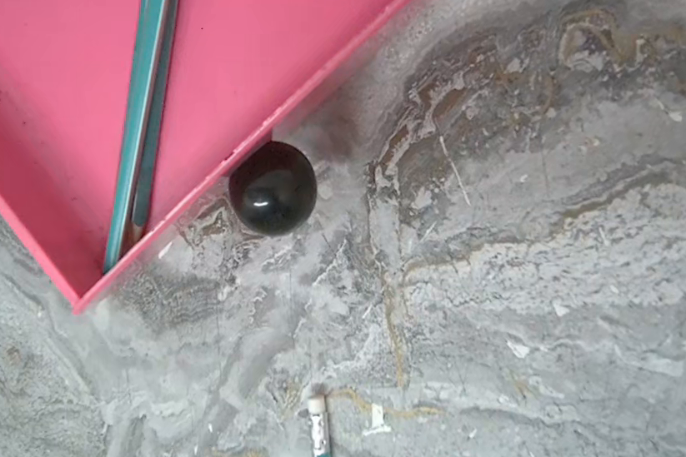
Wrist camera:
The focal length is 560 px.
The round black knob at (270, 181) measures 2.9 centimetres across.
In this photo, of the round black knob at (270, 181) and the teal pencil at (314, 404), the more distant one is the teal pencil.
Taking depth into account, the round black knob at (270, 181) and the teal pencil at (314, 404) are 9.4 centimetres apart.
